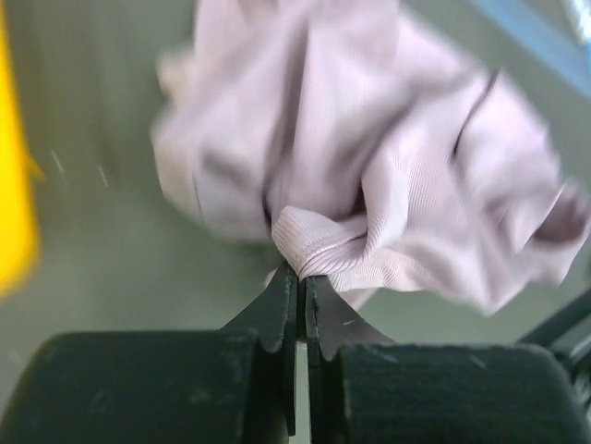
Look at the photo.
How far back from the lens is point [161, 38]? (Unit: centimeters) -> Roughly 20.1 cm from the viewpoint.
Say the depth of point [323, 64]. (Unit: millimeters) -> Around 179 mm.
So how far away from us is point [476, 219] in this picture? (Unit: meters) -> 0.219 m, roughly.
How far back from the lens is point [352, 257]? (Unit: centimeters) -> Looks like 13.6 cm.
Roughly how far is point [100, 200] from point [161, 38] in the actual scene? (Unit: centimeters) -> Best guess: 9.7 cm.
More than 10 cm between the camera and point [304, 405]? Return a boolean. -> true
